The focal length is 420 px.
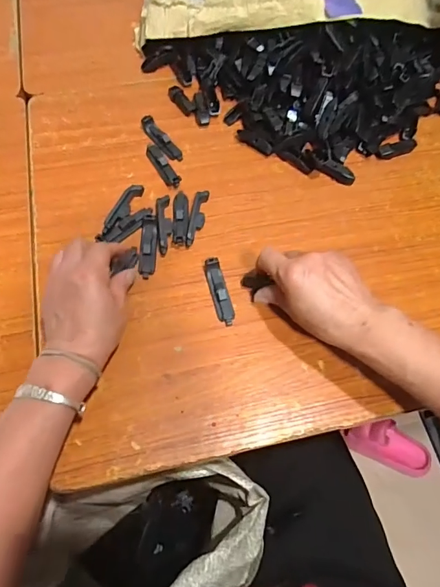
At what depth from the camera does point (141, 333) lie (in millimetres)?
437

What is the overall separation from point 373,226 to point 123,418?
35.7 cm

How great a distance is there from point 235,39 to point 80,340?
459mm

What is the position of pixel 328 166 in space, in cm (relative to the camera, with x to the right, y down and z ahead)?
(13.5, -15.8, 52.3)

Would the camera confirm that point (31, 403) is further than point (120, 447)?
No

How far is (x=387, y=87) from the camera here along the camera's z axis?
0.553 metres

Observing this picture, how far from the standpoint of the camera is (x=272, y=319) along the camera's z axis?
0.454 meters

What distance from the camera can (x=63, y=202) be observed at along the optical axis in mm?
504

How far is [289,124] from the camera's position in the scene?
1.786 feet

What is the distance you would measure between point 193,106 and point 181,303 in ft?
0.913

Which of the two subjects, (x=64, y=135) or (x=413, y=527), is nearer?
(x=64, y=135)

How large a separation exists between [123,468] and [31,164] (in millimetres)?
377

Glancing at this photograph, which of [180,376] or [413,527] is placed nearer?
[180,376]

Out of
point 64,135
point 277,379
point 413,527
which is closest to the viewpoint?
point 277,379

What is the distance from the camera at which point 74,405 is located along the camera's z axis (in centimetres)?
35.2

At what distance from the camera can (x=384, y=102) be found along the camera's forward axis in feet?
1.817

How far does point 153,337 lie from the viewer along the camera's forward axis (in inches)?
17.14

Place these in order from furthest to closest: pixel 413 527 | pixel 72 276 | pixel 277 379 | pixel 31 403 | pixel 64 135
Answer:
pixel 413 527, pixel 64 135, pixel 277 379, pixel 72 276, pixel 31 403

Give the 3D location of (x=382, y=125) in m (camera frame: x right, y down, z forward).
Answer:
(0.211, -0.219, 0.547)

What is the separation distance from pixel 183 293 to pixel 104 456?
0.587 feet

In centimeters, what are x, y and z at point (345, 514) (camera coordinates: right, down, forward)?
(13.9, 24.5, 46.7)

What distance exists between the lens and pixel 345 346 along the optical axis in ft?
1.215

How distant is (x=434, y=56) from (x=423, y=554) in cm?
99.5
